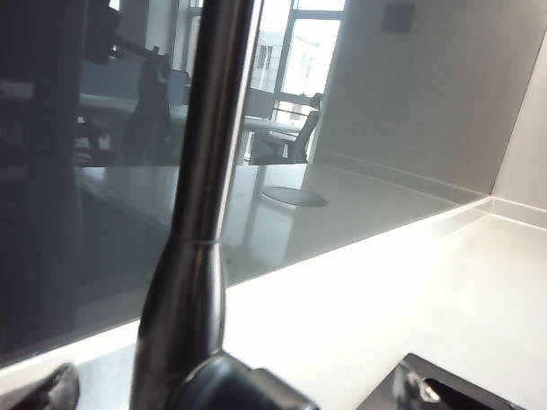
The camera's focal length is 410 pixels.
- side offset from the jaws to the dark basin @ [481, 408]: Right 17.9 centimeters.
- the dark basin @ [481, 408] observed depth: 33.7 centimeters.
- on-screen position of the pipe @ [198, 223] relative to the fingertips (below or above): Above.
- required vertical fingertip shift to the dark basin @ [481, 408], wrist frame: Down 22.3 centimeters.
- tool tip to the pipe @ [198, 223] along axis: 8.9 centimeters.
